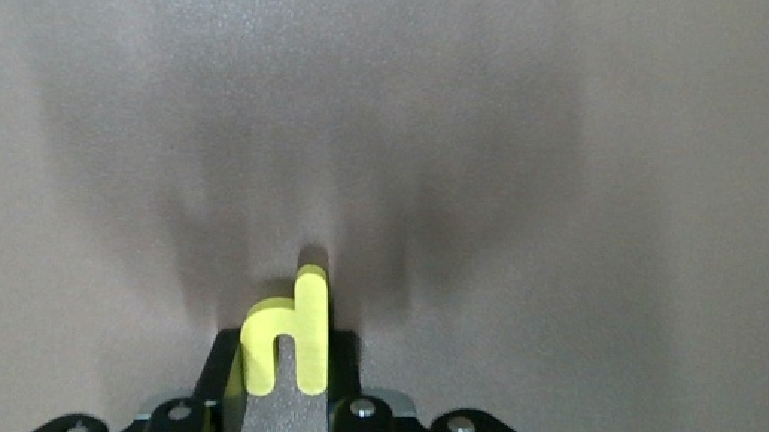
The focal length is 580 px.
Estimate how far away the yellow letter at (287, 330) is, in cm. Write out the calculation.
Real span ~ 2.2 cm
Opposite edges: (242, 330), (327, 330)
Apparent span = 327 - 242 = 85 px
Distance from the camera = focal length * real span / apparent span = 580 * 2.2 / 85 = 15.0 cm
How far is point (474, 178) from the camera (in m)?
0.149
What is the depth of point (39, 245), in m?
0.153
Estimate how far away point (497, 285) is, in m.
0.154
